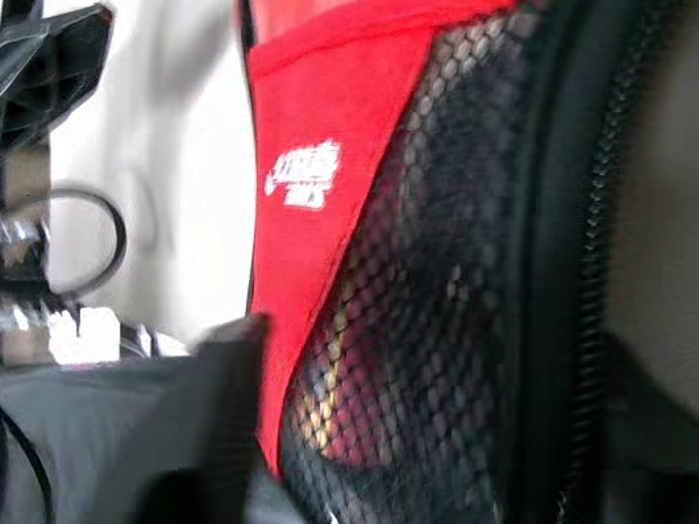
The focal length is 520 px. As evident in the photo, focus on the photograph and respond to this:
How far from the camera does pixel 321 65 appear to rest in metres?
0.116

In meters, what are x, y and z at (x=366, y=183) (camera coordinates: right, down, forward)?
(0.003, -0.015, 0.102)

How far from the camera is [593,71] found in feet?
0.279

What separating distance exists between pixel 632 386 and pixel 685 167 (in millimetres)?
48

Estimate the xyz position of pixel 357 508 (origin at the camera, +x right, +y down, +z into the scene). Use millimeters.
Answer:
(2, 48, 99)

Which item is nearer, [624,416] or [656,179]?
[624,416]

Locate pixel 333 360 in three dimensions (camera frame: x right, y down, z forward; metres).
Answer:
(-0.003, 0.020, 0.107)

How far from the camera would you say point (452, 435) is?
3.23 inches

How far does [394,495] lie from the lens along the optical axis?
0.092m

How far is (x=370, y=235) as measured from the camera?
0.347 feet

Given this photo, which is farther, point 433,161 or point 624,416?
point 433,161

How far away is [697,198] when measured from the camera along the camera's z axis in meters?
0.095

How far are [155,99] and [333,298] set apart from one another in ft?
0.773

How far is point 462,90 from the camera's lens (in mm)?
93

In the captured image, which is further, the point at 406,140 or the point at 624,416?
the point at 406,140

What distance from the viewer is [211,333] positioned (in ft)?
0.324

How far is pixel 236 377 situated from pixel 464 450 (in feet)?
0.121

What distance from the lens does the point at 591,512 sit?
0.069 m

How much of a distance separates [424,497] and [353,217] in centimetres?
5.3

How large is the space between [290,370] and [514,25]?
0.262 ft
